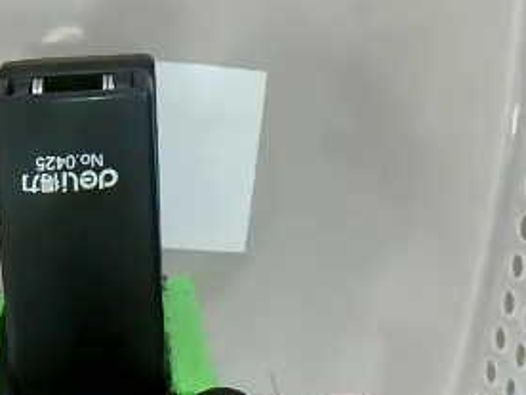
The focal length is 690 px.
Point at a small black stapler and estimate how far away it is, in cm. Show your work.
Location: (79, 264)
Endpoints: (3, 325), (164, 316)
Apparent span = √((164 - 3)² + (325 - 316)²) = 161 px
True span ≈ 2.8 cm
Depth = focal length × true span / apparent span = 690 × 2.8 / 161 = 12.0 cm
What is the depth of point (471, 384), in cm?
20.0
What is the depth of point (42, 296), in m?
0.113
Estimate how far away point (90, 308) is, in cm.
11.4
